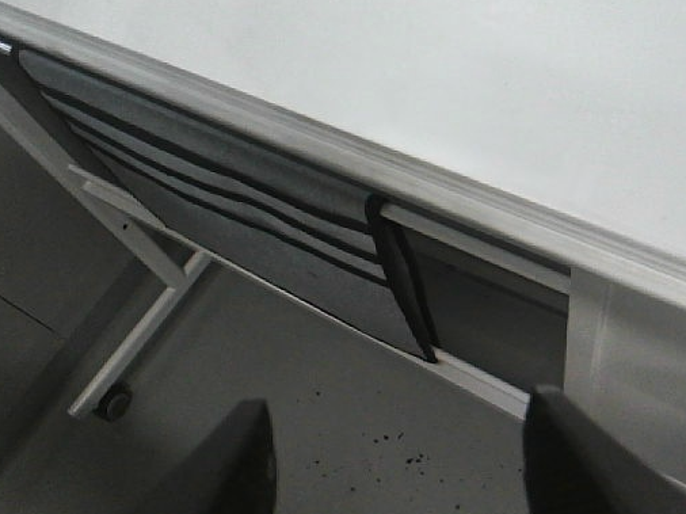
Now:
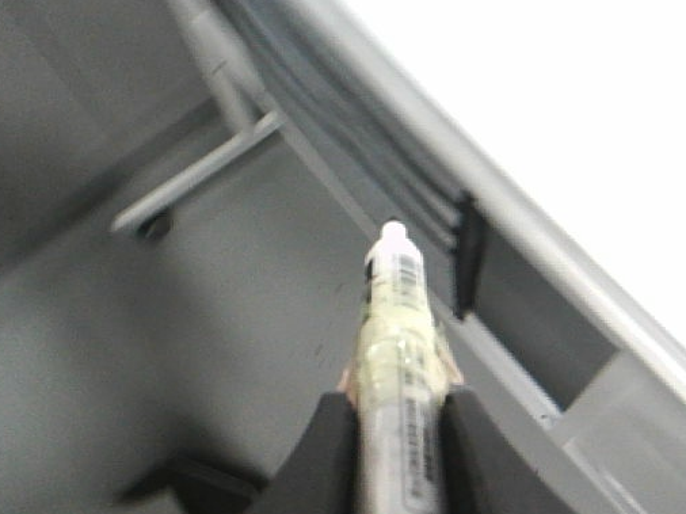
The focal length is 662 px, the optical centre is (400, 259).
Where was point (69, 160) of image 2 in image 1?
[9, 366]
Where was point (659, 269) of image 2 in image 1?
[550, 167]
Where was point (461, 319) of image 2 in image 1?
[435, 361]
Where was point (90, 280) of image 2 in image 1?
[65, 482]
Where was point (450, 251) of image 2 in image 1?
[387, 284]
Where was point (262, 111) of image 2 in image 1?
[188, 253]
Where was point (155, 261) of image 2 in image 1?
[126, 438]
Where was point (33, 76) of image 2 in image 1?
out of view
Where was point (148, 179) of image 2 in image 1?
[96, 359]
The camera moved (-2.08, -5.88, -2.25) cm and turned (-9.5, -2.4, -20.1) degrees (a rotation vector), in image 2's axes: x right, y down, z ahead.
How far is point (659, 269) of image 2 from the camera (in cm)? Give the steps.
Match in image 1: (550, 167)
Lens distortion: small
With the camera's turn undone = (550, 167) rotated by (9.5, 2.4, 20.1) degrees = (627, 118)
Disparity in y = 118 - 269 = -151 px
Pixels from centre = 118 - 259 = -141 px
Depth = (focal length * move down - pixels from centre * move ahead) / disparity = (662 * (-5.88) - (-141) * (-2.25)) / (-151) = (-3892.56 - 317.25) / (-151) = -4209.81 / (-151) = 27.9 cm
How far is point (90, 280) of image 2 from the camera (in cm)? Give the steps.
Match in image 1: (65, 482)
Lens distortion: small
With the camera's turn undone = (65, 482) rotated by (9.5, 2.4, 20.1) degrees = (72, 248)
Disparity in y = 248 - 280 = -32 px
Pixels from centre = 248 - 259 = -11 px
Depth = (focal length * move down - pixels from centre * move ahead) / disparity = (662 * (-5.88) - (-11) * (-2.25)) / (-32) = (-3892.56 - 24.75) / (-32) = -3917.31 / (-32) = 122.4 cm
